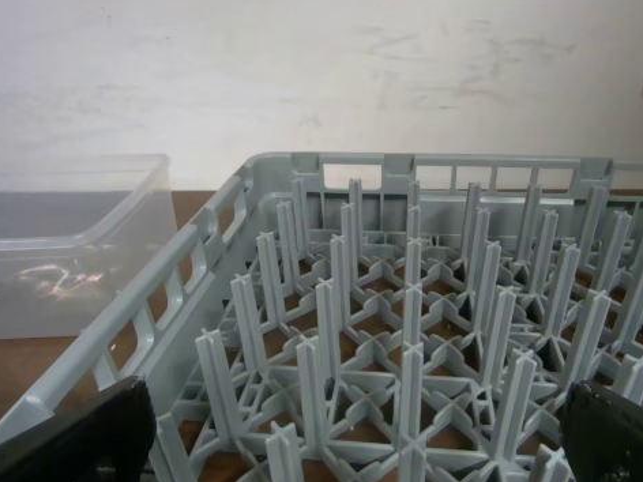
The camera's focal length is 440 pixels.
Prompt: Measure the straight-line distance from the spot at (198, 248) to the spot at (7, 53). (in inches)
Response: Around 18.4in, point to point.

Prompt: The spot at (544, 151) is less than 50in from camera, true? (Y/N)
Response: Y

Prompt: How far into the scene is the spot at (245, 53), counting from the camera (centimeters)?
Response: Depth: 54.7cm.

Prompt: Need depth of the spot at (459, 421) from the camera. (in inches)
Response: It's 10.3in away.

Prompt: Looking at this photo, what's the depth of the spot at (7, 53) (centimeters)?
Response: Approximately 59.0cm.

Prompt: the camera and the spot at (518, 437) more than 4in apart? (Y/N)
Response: Y

